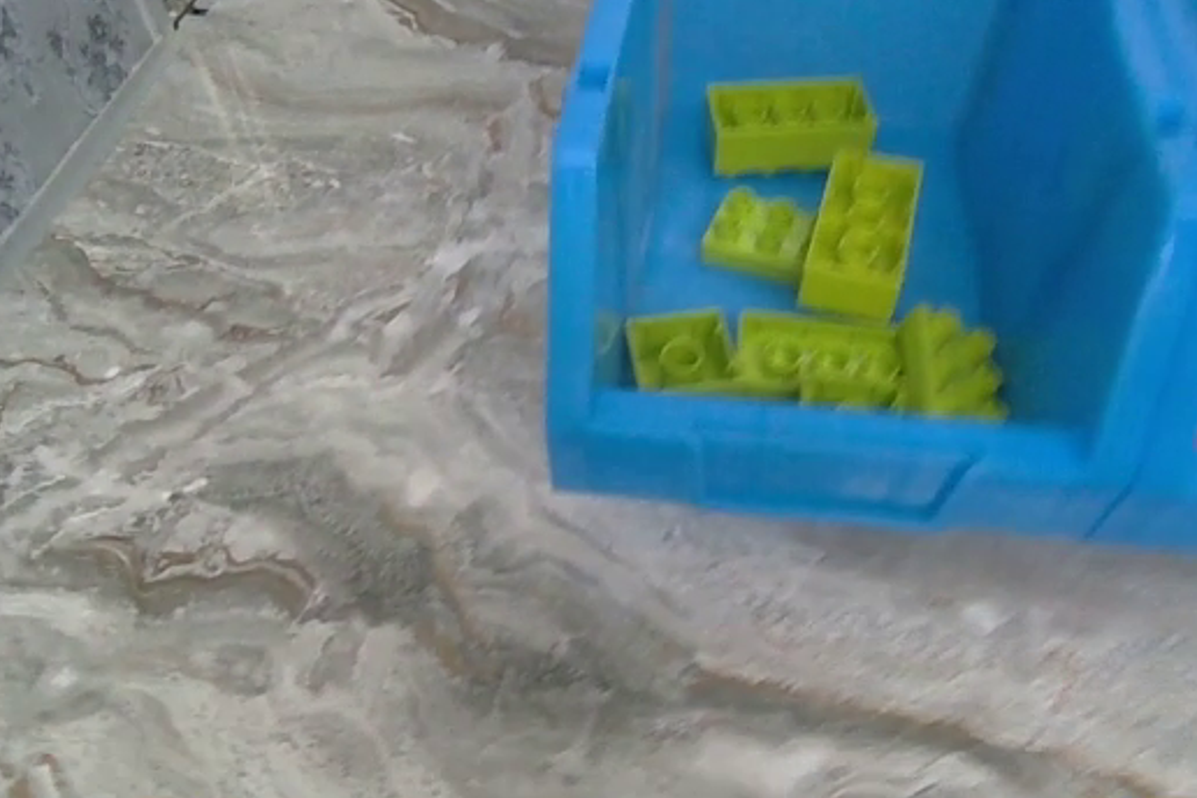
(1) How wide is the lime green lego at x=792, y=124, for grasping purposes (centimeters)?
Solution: 3.7 cm wide.
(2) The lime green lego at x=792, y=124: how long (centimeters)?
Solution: It comes to about 6.6 cm.
